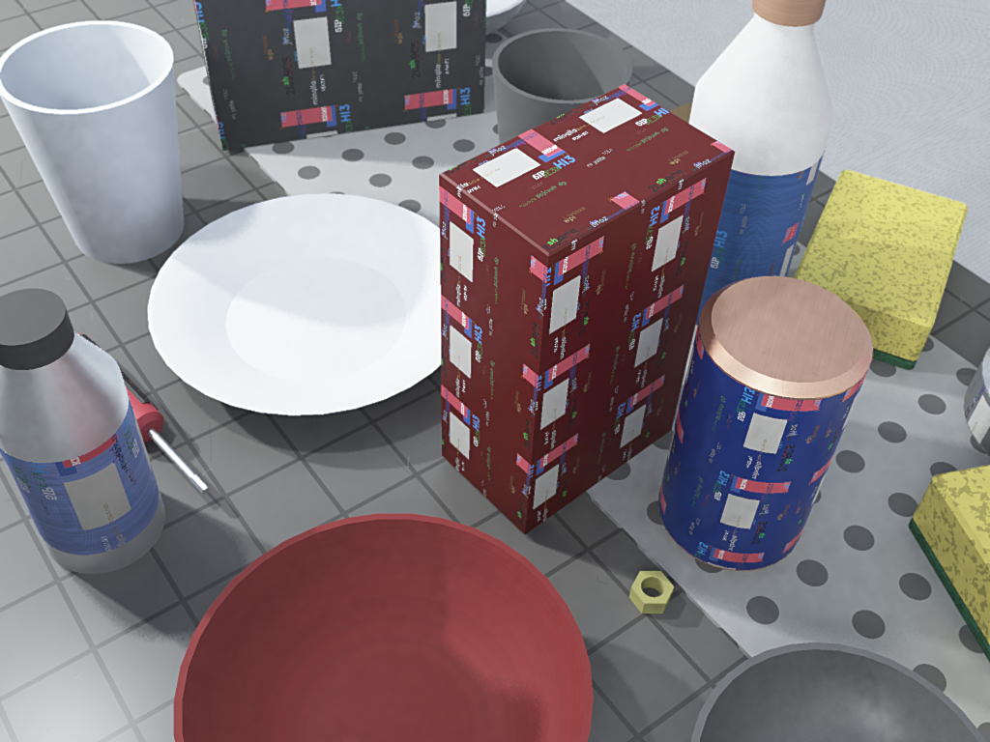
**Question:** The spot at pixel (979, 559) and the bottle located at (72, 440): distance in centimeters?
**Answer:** Approx. 36.6 centimeters

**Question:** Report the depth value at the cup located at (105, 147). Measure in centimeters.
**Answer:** Approx. 54.7 centimeters

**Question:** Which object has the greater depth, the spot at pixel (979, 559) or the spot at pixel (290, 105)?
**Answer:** The spot at pixel (290, 105)

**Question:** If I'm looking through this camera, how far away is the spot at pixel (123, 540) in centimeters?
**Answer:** Approx. 46.7 centimeters

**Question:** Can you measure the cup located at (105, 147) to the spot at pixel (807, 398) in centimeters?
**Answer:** Approx. 36.6 centimeters

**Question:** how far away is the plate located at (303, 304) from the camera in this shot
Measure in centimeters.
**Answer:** Approx. 58.6 centimeters

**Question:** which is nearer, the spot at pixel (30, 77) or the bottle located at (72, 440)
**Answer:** The bottle located at (72, 440)

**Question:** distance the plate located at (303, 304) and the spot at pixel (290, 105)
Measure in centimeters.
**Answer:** Approx. 15.9 centimeters

